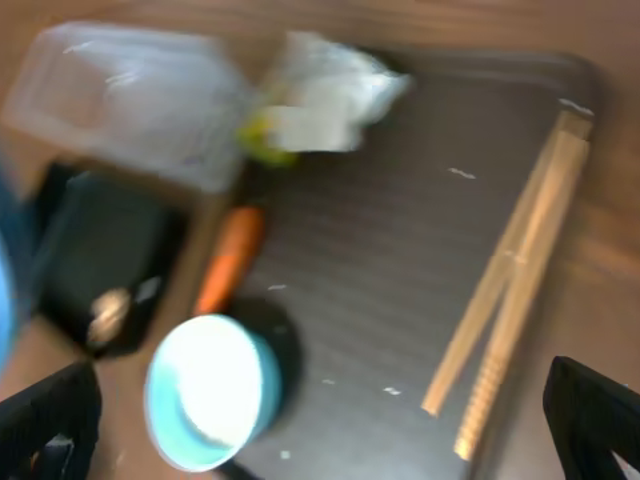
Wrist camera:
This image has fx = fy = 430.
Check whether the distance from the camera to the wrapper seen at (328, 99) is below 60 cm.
Yes
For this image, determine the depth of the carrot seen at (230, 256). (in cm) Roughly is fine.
41 cm
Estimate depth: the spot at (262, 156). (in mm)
430 mm
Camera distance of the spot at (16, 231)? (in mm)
198 mm
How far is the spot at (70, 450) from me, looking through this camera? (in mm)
86 mm
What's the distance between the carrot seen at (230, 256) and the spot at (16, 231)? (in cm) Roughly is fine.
22 cm
